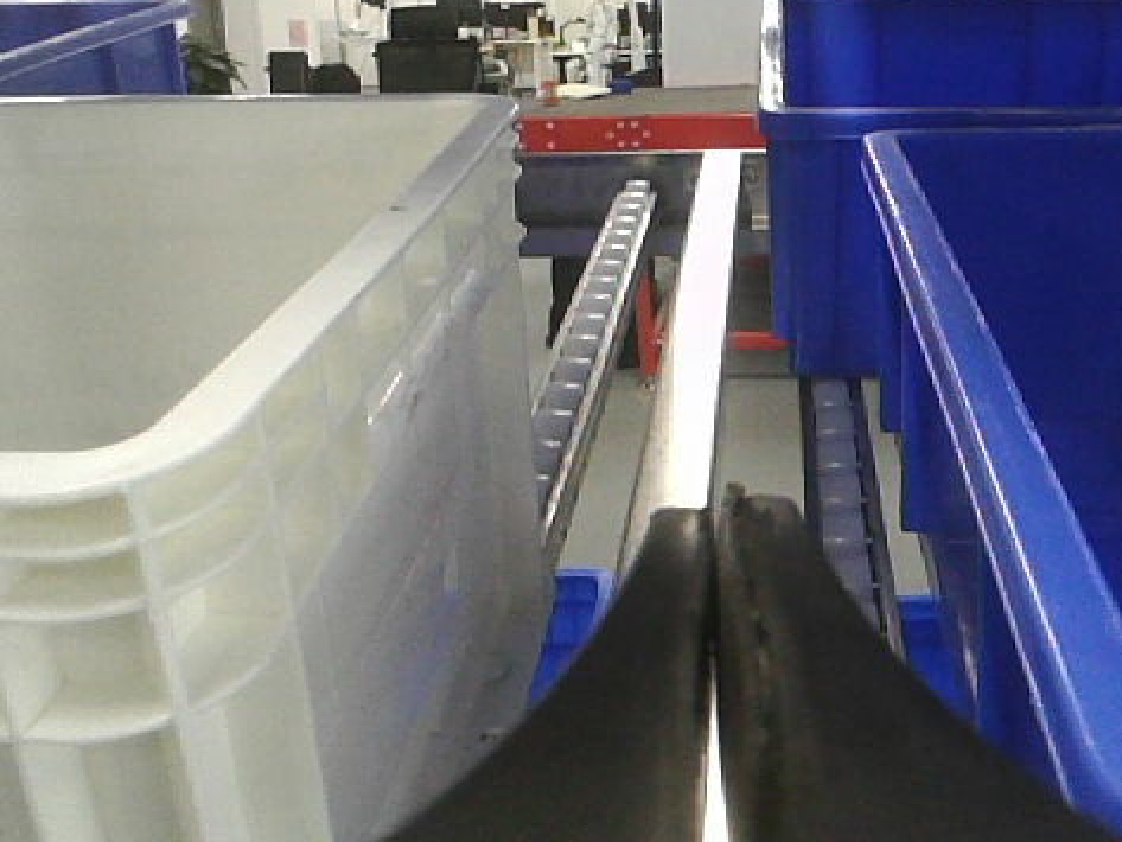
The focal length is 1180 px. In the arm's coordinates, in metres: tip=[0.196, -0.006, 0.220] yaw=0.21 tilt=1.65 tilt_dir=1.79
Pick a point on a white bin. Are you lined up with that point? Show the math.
White bin: pixel (255, 582)
Where the gripper would land if lowered straight down: (721, 565)
Gap right in the image ≈ -0.086 m
Gap up in the image ≈ 0.093 m
Image right, in the arm's axes = (cos(yaw), sin(yaw)) = (cos(0.21), sin(0.21)) = (0.978, 0.208)
Image up, in the arm's axes = (-sin(yaw), cos(yaw)) = (-0.208, 0.978)
Move = gap right × image right + gap up × image up = -0.086 × (0.978, 0.208) + 0.093 × (-0.208, 0.978) = (-0.103, 0.073) m
New position = tip + move = (0.196, -0.006) + (-0.103, 0.073) = (0.093, 0.067) m
Length of the move = √((-0.103)² + 0.073²) = 0.126 m
Lined up (within 0.02 m)? 0.126 ≥ 0.02, so no
